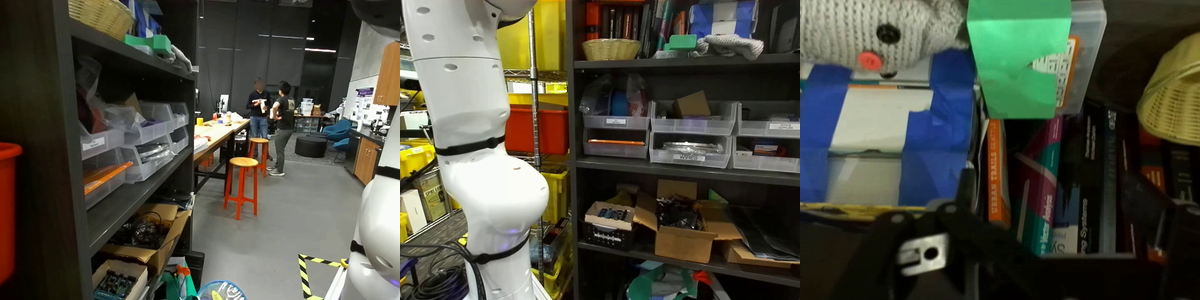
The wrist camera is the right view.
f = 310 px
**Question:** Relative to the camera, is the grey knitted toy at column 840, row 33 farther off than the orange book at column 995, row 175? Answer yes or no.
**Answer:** no

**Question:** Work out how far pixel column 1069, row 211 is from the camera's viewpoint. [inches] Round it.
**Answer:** It's about 14 inches away.

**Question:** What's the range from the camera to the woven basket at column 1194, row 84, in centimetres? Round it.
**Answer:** 37 centimetres.

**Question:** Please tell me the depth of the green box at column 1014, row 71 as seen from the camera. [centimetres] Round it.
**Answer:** About 27 centimetres from the camera.

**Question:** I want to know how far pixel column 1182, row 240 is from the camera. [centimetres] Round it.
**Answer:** Looks like 9 centimetres.

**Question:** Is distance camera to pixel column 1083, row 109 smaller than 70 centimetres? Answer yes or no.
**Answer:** yes

